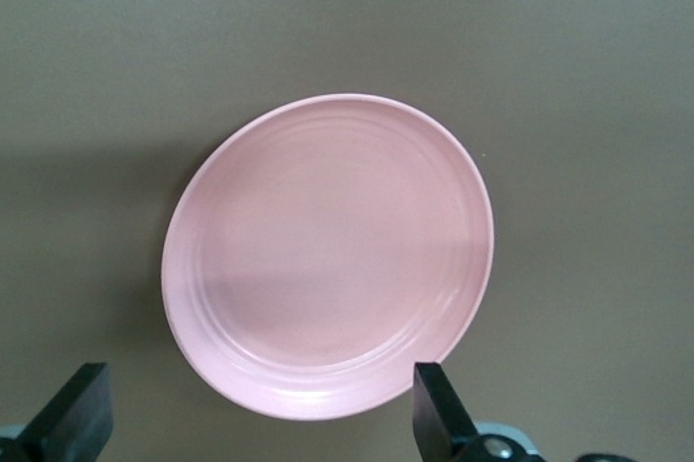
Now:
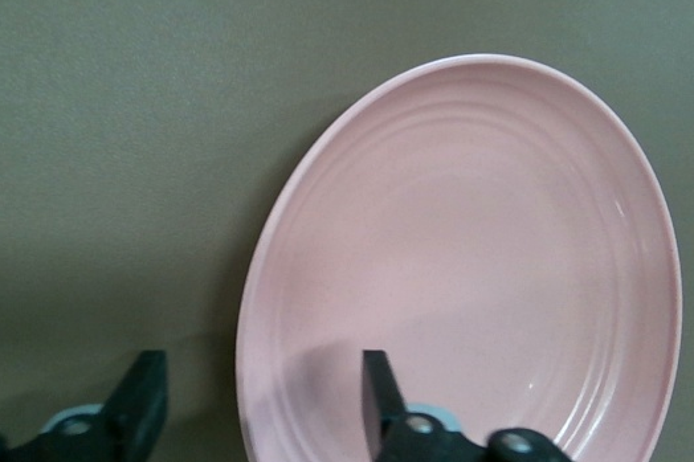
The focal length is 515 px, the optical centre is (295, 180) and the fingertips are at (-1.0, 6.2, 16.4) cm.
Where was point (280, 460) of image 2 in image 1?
[196, 328]
